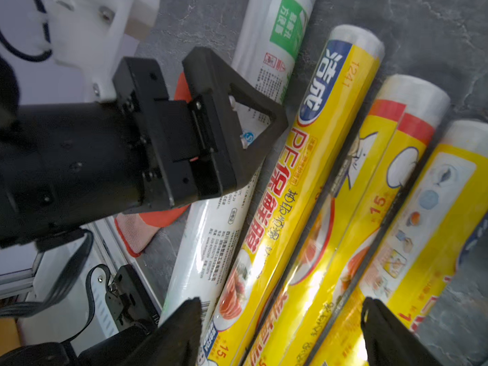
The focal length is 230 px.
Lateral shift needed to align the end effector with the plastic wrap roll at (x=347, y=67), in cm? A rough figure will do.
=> Right by 4 cm
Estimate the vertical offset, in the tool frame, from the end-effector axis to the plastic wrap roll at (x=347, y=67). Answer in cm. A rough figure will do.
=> Up by 9 cm
